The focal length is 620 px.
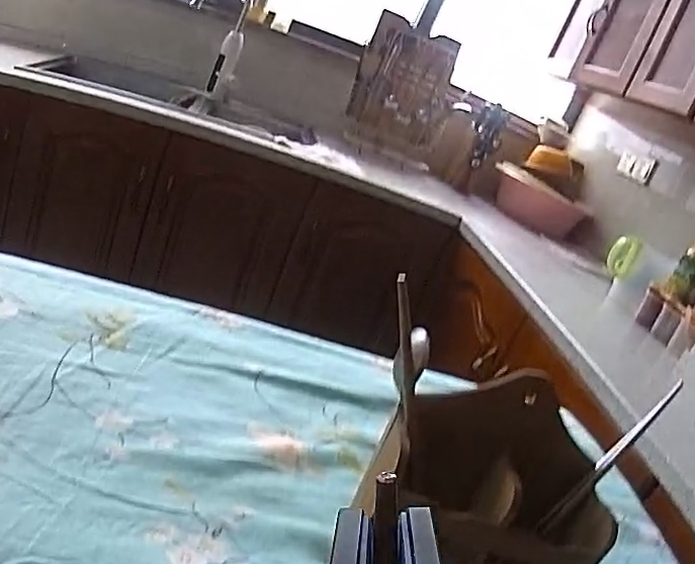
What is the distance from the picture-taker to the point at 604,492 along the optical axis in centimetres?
67.6

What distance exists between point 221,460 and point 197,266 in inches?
36.53

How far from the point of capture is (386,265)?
1.403 m

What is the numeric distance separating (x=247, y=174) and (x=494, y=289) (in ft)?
1.828

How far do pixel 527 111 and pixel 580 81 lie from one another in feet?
0.646

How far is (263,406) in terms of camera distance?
22.78 inches

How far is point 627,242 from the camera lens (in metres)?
1.661

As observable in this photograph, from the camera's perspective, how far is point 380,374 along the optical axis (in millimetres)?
728

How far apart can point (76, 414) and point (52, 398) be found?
2.6 centimetres

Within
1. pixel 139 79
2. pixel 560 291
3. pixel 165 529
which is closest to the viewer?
pixel 165 529

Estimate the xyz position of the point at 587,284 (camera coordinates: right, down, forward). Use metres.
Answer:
(0.551, -0.003, 1.439)

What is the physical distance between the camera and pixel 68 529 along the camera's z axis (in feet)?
1.196

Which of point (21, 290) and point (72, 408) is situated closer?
point (72, 408)

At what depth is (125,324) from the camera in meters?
0.618

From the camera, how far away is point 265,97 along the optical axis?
1.731 m

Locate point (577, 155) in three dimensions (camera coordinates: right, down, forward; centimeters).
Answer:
(72.3, -41.9, 197.4)

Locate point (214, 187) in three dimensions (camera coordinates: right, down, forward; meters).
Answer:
(-0.272, -0.198, 1.322)

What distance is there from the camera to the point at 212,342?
0.651 meters

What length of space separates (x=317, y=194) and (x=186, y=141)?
0.292 m

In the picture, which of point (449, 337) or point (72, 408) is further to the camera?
point (449, 337)

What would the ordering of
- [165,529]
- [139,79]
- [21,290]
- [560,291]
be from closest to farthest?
[165,529], [21,290], [560,291], [139,79]

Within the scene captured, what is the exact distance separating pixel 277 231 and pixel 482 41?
3.224 ft
